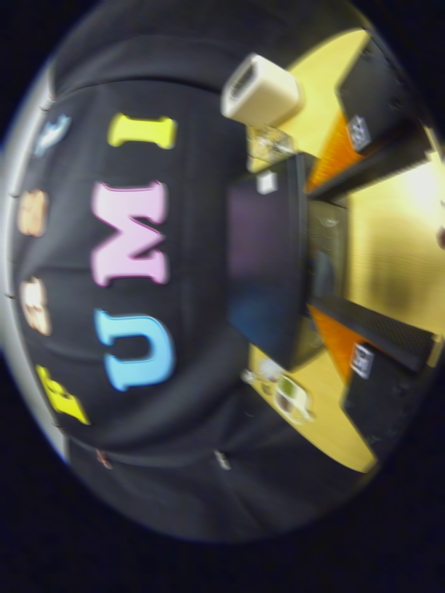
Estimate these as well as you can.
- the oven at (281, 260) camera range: 10.3 inches
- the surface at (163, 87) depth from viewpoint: 19.4 inches
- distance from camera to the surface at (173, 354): 30.2 inches
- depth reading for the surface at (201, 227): 27.7 inches
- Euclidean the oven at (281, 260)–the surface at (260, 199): 4.2 inches
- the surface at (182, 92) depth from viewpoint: 21.0 inches
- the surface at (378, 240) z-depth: 9.3 inches
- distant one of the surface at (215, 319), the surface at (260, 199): the surface at (215, 319)
